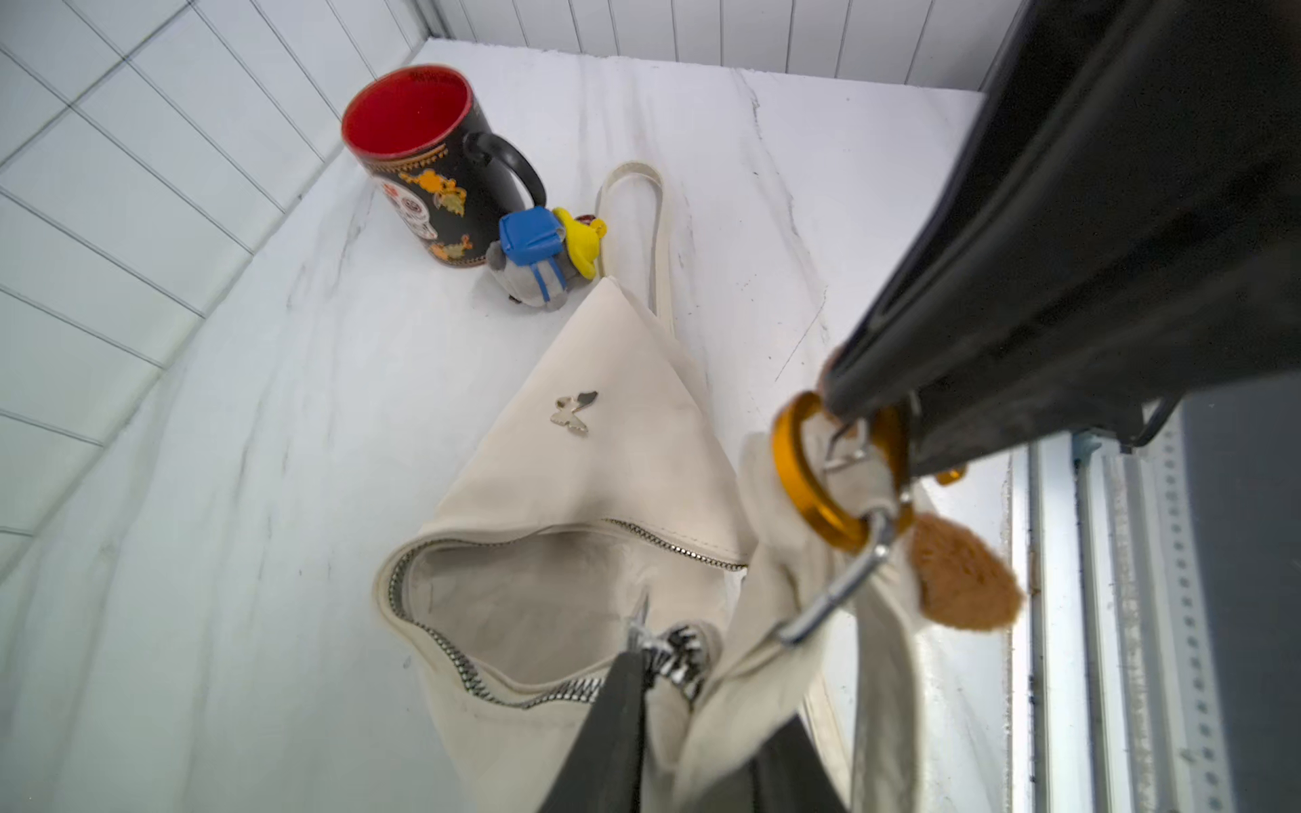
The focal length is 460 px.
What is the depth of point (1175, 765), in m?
0.251
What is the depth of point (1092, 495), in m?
0.303
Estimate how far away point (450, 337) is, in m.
0.378
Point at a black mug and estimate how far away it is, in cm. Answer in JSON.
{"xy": [463, 198], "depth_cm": 35.5}
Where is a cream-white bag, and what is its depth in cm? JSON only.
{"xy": [576, 523], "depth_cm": 26.0}
